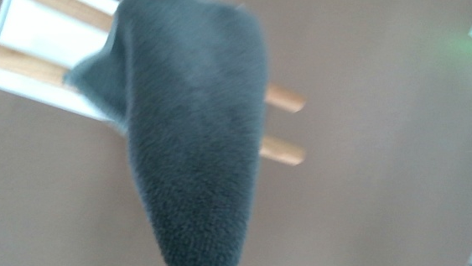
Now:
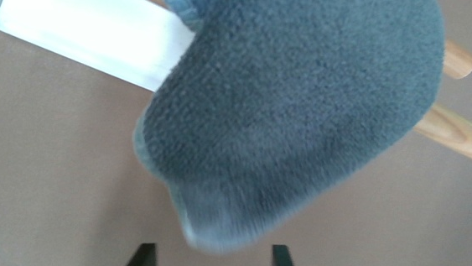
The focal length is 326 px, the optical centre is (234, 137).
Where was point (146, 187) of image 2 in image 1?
[101, 185]
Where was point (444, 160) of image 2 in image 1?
[332, 155]
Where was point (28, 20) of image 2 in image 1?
[9, 74]
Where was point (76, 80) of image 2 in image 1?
[46, 113]
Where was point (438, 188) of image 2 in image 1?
[329, 176]
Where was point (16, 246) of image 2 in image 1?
[7, 230]
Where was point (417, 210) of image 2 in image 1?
[313, 193]
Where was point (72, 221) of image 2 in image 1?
[48, 211]
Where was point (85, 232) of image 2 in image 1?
[58, 219]
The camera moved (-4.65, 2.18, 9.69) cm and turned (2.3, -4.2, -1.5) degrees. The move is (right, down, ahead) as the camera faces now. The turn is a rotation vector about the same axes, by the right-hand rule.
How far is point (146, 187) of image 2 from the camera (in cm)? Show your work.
Match in image 1: (101, 185)
Lens distortion: small
Without the rotation = (101, 185) rotated by (-2.3, 4.2, 1.5) degrees = (126, 194)
Shift in x = 126 - 146 = -20 px
Pixels from centre = 126 - 234 = -108 px
Depth = (focal length * move right - pixels from centre * move ahead) / shift = (326 * (-4.65) - (-108) * 9.69) / (-20) = (-1515.9 - (-1046.52)) / (-20) = -469.38 / (-20) = 23.5 cm
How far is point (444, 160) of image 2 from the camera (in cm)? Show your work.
Match in image 1: (332, 155)
Lens distortion: small
Without the rotation = (332, 155) rotated by (-2.3, 4.2, 1.5) degrees = (358, 172)
Shift in x = 358 - 444 = -86 px
Pixels from centre = 358 - 234 = 124 px
Depth = (focal length * move right - pixels from centre * move ahead) / shift = (326 * (-4.65) - 124 * 9.69) / (-86) = (-1515.9 - 1201.56) / (-86) = -2717.46 / (-86) = 31.6 cm
